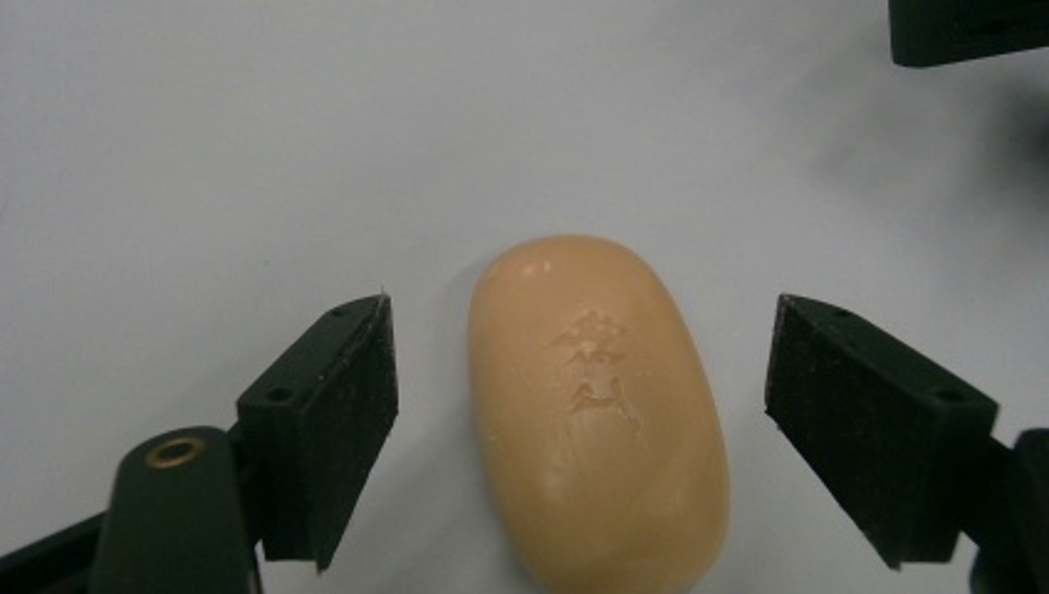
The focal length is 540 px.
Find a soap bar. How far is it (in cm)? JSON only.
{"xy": [597, 414], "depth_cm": 11.8}
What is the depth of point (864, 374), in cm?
7.5
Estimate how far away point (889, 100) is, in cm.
22.3
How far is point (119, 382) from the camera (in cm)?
13.8
